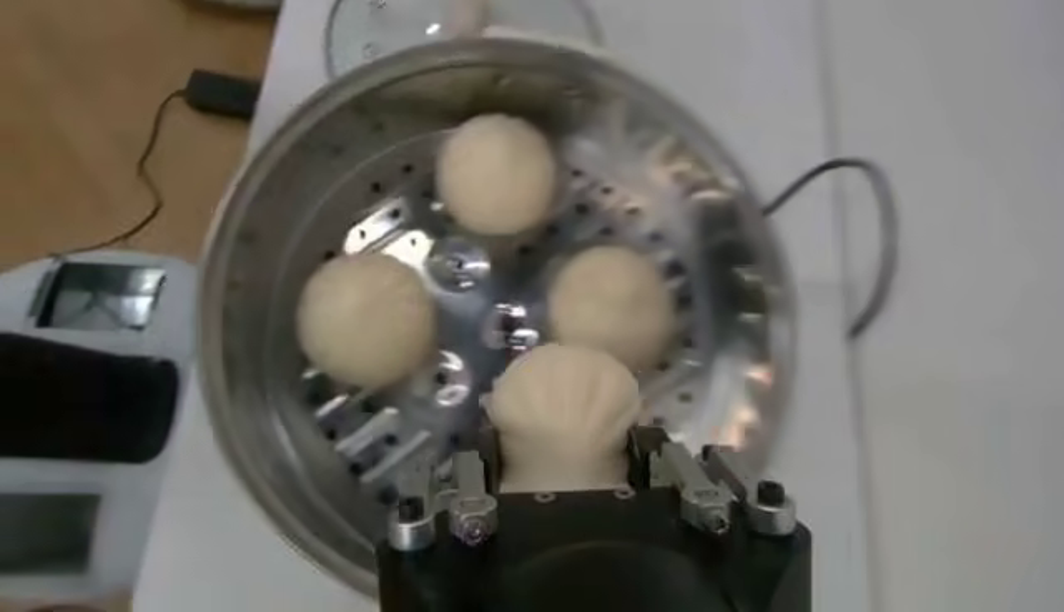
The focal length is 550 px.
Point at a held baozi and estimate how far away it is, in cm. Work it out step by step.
Pixel: (564, 413)
Edges: (489, 417), (637, 417)
Span in the image = 637 - 489 = 148 px
True span: about 6.3 cm
Depth = focal length * true span / span in the image = 550 * 6.3 / 148 = 23.4 cm
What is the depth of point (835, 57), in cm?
63.6
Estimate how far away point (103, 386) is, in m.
0.82
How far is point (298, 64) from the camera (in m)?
0.55
